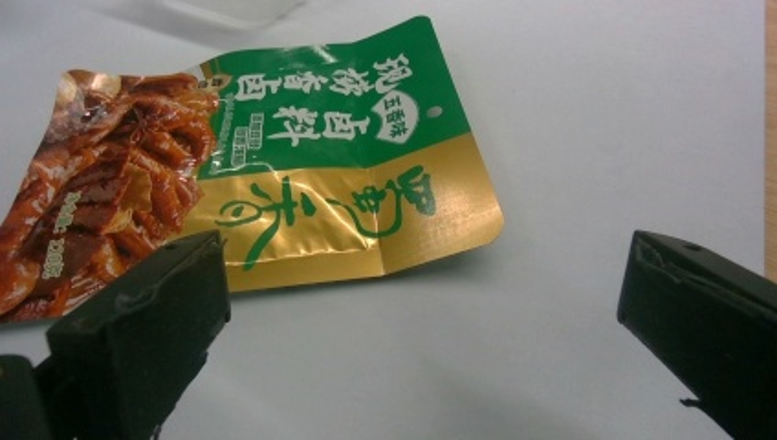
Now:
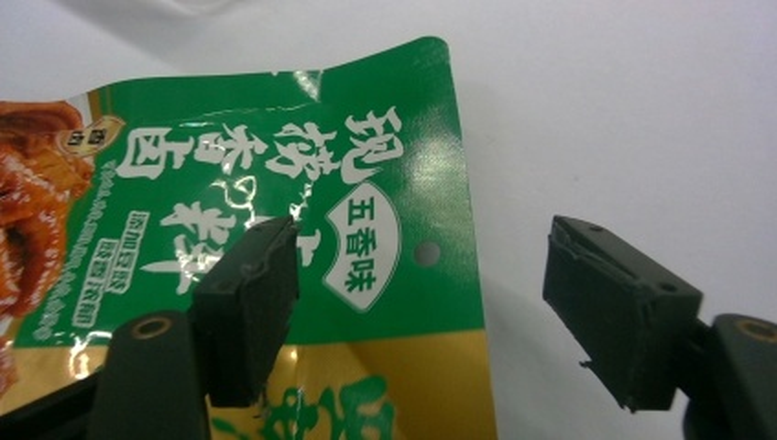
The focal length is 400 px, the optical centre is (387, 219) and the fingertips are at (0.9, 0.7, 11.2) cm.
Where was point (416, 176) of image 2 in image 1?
[422, 82]
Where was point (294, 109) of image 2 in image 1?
[339, 61]
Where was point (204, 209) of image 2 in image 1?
[297, 109]
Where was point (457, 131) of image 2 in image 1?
[442, 59]
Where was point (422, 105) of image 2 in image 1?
[419, 51]
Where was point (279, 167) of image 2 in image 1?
[337, 89]
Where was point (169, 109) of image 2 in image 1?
[259, 66]
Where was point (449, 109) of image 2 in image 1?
[436, 50]
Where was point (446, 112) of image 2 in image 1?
[434, 52]
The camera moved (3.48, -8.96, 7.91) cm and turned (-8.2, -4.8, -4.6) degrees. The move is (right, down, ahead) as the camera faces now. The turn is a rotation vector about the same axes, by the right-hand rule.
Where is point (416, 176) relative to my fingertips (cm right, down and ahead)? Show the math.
Same point in image 1: (422, 82)
Lens distortion: small
Without the rotation = (422, 82) rotated by (8.2, 4.8, 4.6) degrees = (474, 17)
Shift in y = 17 − 176 = -159 px
Pixels from centre = 17 − 219 = -202 px
Depth = (focal length × move down − pixels from centre × move ahead) / shift = (400 × (-8.96) − (-202) × 7.91) / (-159) = (-3584 − (-1597.82)) / (-159) = -1986.18 / (-159) = 12.5 cm
Right of the camera = (x − centre x) × depth / focal length = (416 − 387) × 12.5 / 400 = 0.9 cm
Down from the camera = (y − centre y) × depth / focal length = (176 − 219) × 12.5 / 400 = -1.3 cm
From the fingertips = (right, down, depth) − fingertips = (0.9, -1.3, 12.5) − (0.9, 0.7, 11.2) = (0.0, -2.0, 1.3) cm
Between the fingers? no
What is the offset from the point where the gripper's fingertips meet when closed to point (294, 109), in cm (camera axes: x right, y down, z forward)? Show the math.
Same point in image 1: (339, 61)
Lens distortion: small
Without the rotation = (339, 61) rotated by (8.2, 4.8, 4.6) degrees = (387, -11)
Shift in y = -11 − 109 = -120 px
Pixels from centre = -11 − 219 = -230 px
Depth = (focal length × move down − pixels from centre × move ahead) / shift = (400 × (-8.96) − (-230) × 7.91) / (-120) = (-3584 − (-1819.3)) / (-120) = -1764.7 / (-120) = 14.7 cm
Right of the camera = (x − centre x) × depth / focal length = (294 − 387) × 14.7 / 400 = -3.4 cm
Down from the camera = (y − centre y) × depth / focal length = (109 − 219) × 14.7 / 400 = -4.0 cm
From the fingertips = (right, down, depth) − fingertips = (-3.4, -4.0, 14.7) − (0.9, 0.7, 11.2) = (-4.3, -4.7, 3.5) cm
Between the fingers? no
